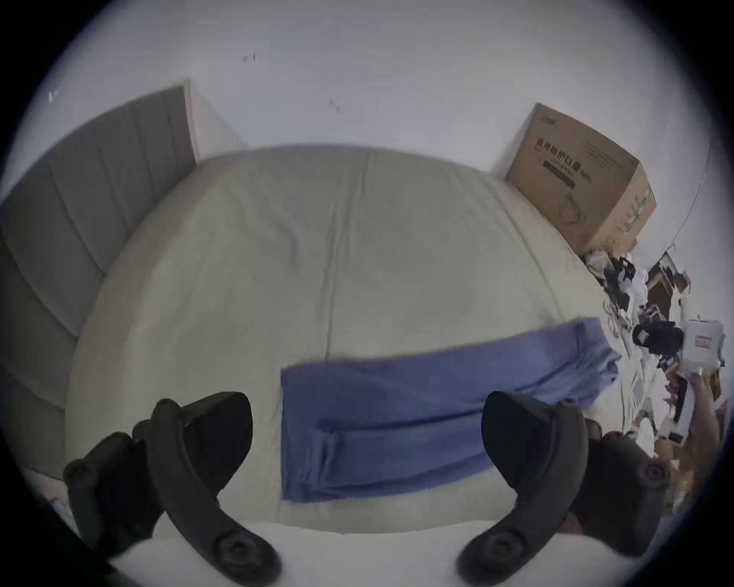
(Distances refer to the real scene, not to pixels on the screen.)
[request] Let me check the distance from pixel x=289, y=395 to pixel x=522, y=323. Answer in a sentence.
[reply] It's about 385mm.
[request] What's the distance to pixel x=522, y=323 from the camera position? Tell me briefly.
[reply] 324mm, roughly.
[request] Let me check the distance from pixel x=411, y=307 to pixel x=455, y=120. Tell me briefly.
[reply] Roughly 902mm.
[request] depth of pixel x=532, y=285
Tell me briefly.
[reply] Somewhere near 395mm.
